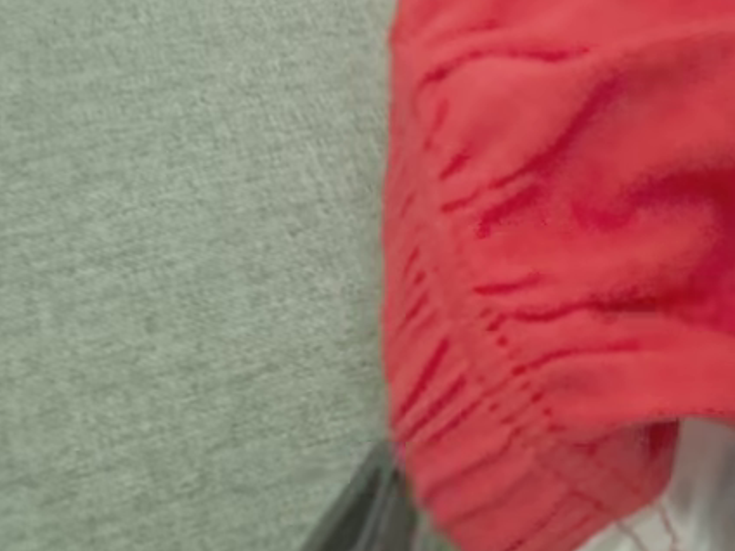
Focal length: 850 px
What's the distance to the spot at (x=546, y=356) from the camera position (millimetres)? The camera sees the spot at (x=546, y=356) at a depth of 80 millimetres.
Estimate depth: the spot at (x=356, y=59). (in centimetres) From the lens, the spot at (x=356, y=59) is about 18.5 centimetres away.
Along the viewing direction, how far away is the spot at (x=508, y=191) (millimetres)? In camera coordinates, the spot at (x=508, y=191) has a depth of 88 millimetres.
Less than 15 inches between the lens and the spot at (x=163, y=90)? yes
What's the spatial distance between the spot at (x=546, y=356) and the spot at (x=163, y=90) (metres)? The vector from the spot at (x=546, y=356) to the spot at (x=163, y=90) has a length of 0.122 metres.
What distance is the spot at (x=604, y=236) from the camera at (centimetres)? From the viewpoint of this photo, the spot at (x=604, y=236) is 8.5 centimetres away.
